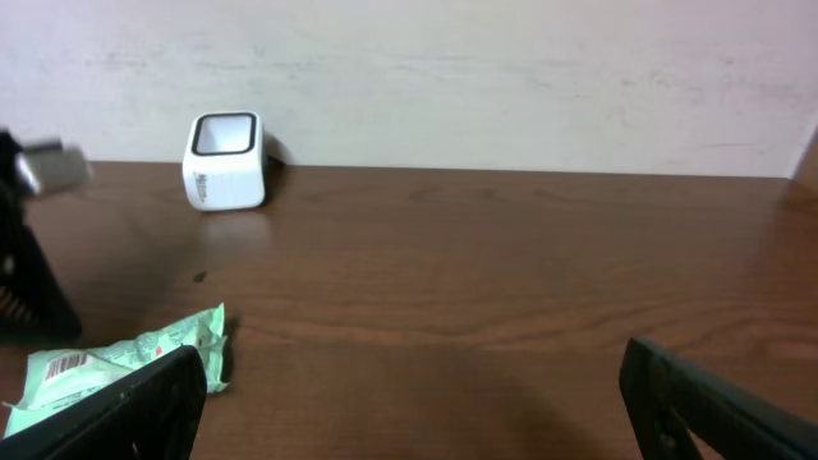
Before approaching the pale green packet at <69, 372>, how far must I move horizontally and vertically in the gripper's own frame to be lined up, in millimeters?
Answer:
The alignment correction needed for the pale green packet at <69, 372> in the tool frame is 212mm to the left and 119mm down.
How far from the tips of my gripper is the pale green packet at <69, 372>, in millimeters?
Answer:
The pale green packet at <69, 372> is located 274mm from the end effector's fingertips.
